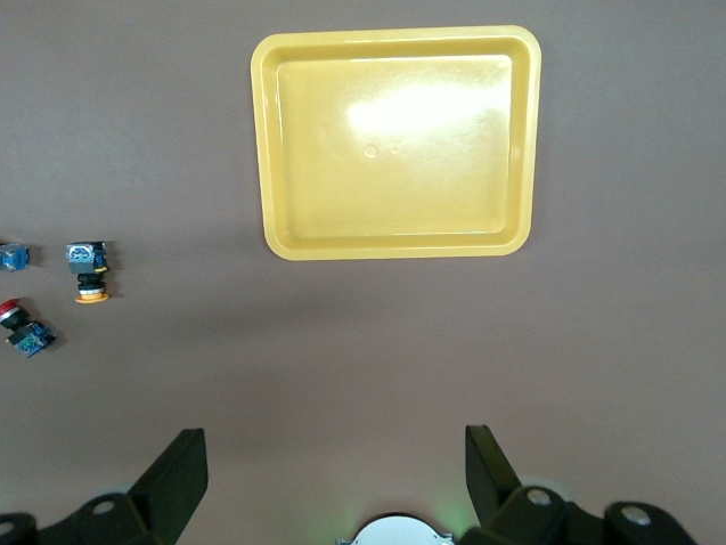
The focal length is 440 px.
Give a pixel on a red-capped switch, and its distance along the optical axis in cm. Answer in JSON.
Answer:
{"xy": [23, 327], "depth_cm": 60.4}

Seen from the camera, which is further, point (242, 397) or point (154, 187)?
point (242, 397)

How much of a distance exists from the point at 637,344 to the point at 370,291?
0.38 metres

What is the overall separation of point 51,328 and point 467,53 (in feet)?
2.20

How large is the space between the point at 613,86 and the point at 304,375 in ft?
1.79

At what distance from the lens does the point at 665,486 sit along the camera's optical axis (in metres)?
0.66

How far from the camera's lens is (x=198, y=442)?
0.14m

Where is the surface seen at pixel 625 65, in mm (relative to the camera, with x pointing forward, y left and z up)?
(516, -310, 245)

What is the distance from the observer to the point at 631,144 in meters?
0.54

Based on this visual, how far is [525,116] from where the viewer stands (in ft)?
1.69

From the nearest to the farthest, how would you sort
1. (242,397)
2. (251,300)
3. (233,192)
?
(233,192), (251,300), (242,397)

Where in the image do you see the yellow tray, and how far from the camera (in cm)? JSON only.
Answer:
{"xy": [397, 136], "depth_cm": 54.4}

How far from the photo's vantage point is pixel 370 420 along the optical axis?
25.50 inches

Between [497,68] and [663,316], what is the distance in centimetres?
39.9

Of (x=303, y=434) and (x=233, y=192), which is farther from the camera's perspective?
(x=303, y=434)

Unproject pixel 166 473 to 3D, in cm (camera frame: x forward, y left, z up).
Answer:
(12.1, 5.4, -5.5)

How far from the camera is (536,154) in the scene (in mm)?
545

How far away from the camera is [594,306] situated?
1.945ft

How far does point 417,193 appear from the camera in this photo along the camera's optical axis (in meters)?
0.56
